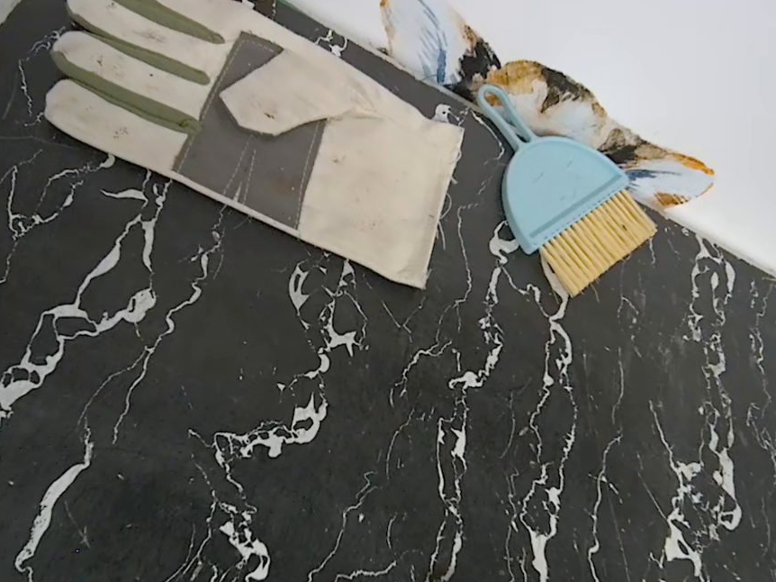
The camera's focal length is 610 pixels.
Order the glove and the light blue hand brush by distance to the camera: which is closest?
the glove
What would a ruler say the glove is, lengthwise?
about 9.6 in
